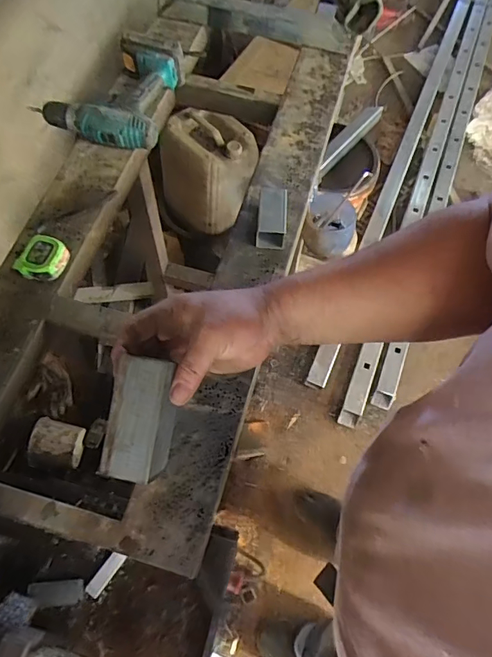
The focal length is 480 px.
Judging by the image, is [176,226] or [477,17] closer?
[176,226]

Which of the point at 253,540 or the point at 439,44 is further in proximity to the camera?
the point at 439,44

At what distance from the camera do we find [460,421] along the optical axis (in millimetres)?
287

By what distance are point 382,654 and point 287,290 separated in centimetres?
28.0

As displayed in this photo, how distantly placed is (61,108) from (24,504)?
56.9 centimetres

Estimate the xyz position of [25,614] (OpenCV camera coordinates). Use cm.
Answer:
(-23.3, 30.2, 50.1)

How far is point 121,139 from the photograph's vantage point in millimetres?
737

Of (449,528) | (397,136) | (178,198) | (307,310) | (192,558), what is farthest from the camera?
(397,136)

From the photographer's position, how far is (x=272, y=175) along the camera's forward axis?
2.472 ft

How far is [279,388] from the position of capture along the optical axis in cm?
142.9

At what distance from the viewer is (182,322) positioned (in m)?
0.424

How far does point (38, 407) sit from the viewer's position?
1378 millimetres

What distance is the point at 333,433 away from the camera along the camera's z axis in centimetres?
140.9

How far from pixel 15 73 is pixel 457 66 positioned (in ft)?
5.780

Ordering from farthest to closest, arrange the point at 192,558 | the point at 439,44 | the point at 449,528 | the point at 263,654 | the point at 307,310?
the point at 439,44 > the point at 263,654 > the point at 192,558 > the point at 307,310 > the point at 449,528

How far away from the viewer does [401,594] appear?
0.305m

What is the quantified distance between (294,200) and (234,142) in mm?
689

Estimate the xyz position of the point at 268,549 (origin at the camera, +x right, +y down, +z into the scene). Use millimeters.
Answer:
(59, 583, 1256)

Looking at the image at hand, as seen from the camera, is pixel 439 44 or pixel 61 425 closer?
pixel 61 425

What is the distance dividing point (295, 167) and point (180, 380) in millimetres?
490

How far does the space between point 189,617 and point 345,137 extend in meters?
1.203

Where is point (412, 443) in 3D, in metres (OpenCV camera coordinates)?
(0.123, 0.085, 0.350)

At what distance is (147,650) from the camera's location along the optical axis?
2.020 feet
